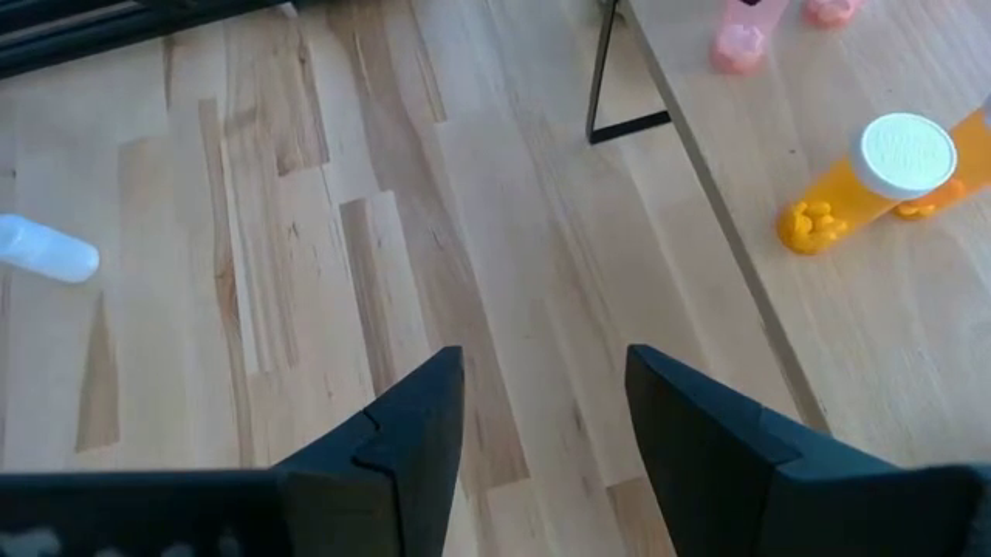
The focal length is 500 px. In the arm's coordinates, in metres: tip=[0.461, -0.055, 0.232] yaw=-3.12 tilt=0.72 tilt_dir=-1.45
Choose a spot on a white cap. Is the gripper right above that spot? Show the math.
White cap: at (903, 147)
Spot straight below the gripper: (553, 430)
Gap right in the image ~ 0.106 m
Gap up in the image ~ 0.068 m
Image right, in the arm's axes = (cos(yaw), sin(yaw)) = (cos(-3.12), sin(-3.12)) = (-1.000, -0.022)
Image up, in the arm's axes = (-sin(yaw), cos(yaw)) = (0.022, -1.000)
Move = gap right * image right + gap up * image up = 0.106 * (-1.000, -0.022) + 0.068 * (0.022, -1.000) = (-0.105, -0.070) m
Target = tip + move = (0.461, -0.055) + (-0.105, -0.070) = (0.356, -0.125) m
Length of the move = sqrt((-0.105)**2 + (-0.070)**2) = 0.126 m
Lined up (within 0.02 m)? 0.126 >= 0.02, so no
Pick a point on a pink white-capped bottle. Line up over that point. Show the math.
Pink white-capped bottle: at (740, 44)
Spot straight below the gripper: (553, 430)
Gap right in the image ~ 0.093 m
Gap up in the image ~ 0.163 m
Image right, in the arm's axes = (cos(yaw), sin(yaw)) = (cos(-3.12), sin(-3.12)) = (-1.000, -0.022)
Image up, in the arm's axes = (-sin(yaw), cos(yaw)) = (0.022, -1.000)
Move = gap right * image right + gap up * image up = 0.093 * (-1.000, -0.022) + 0.163 * (0.022, -1.000) = (-0.089, -0.165) m
Target = tip + move = (0.461, -0.055) + (-0.089, -0.165) = (0.372, -0.220) m
Length of the move = sqrt((-0.089)**2 + (-0.165)**2) = 0.187 m
Lined up already (within 0.02 m)? 0.187 >= 0.02, so no
